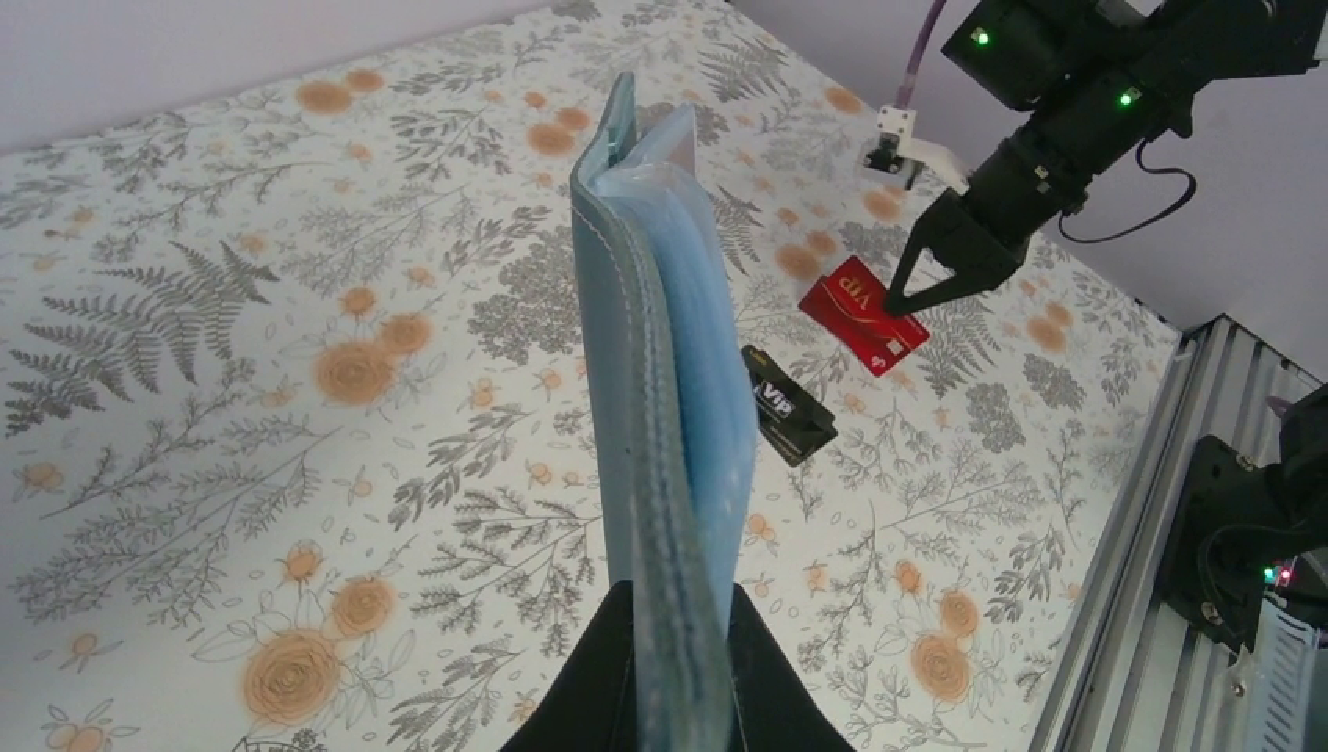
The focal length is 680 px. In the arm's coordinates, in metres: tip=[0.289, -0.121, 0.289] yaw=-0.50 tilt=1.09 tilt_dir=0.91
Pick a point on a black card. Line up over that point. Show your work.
Black card: at (794, 419)
Going straight down, the gripper lands at: (679, 619)
Error right in the image ~ 0.170 m
Error up in the image ~ 0.233 m
Image right, in the arm's axes = (cos(yaw), sin(yaw)) = (cos(-0.50), sin(-0.50)) = (0.878, -0.479)
Image up, in the arm's axes = (-sin(yaw), cos(yaw)) = (0.479, 0.878)
Move = error right * image right + error up * image up = 0.170 * (0.878, -0.479) + 0.233 * (0.479, 0.878) = (0.261, 0.123) m
Target = tip + move = (0.289, -0.121) + (0.261, 0.123) = (0.550, 0.002) m
Length of the move = sqrt(0.261**2 + 0.123**2) = 0.289 m
Lined up before the move (within 0.02 m)? 0.289 >= 0.02, so no
